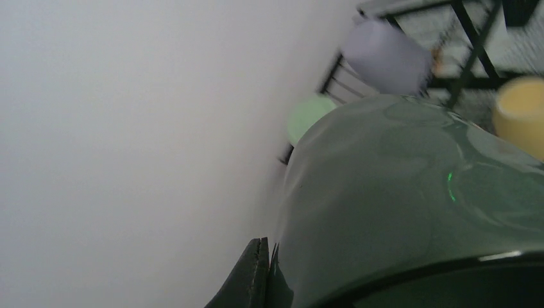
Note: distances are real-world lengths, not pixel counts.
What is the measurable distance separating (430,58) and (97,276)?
0.598 m

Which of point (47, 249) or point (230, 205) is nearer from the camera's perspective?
point (47, 249)

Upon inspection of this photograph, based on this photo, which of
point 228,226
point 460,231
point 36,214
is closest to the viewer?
point 460,231

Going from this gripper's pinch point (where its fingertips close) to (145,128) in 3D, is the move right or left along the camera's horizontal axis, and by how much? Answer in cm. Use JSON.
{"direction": "left", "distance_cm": 21.0}

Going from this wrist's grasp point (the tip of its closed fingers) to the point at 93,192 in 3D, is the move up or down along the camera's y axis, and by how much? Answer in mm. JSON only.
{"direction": "down", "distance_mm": 27}

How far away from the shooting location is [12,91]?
35.8 cm

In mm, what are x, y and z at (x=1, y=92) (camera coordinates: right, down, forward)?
(-348, -77, 353)

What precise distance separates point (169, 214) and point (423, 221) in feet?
1.654

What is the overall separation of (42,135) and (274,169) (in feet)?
1.310

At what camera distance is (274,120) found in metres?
0.585

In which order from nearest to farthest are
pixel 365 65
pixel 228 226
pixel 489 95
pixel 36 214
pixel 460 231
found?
pixel 460 231
pixel 365 65
pixel 36 214
pixel 489 95
pixel 228 226

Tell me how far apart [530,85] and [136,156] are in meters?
0.560

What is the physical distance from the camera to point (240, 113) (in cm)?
53.8

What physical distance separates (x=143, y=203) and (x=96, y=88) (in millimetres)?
196

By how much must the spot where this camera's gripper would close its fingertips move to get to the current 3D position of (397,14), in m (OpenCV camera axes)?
(0.179, -0.236, 0.305)

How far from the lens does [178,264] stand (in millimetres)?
526

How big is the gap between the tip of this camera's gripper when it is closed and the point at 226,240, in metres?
0.513

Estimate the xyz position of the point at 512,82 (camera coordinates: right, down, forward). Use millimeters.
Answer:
(354, -104, 406)

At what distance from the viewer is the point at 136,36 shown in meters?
0.421

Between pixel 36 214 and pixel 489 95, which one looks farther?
pixel 489 95

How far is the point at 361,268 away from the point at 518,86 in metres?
0.432

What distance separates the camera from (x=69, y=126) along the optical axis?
1.299ft

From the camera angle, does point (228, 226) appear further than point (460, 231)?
Yes

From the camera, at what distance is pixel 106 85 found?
1.350ft

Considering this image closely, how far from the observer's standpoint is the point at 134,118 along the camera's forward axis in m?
0.440

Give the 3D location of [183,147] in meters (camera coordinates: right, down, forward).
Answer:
(-0.158, -0.010, 0.491)

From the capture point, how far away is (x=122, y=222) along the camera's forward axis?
0.459 meters
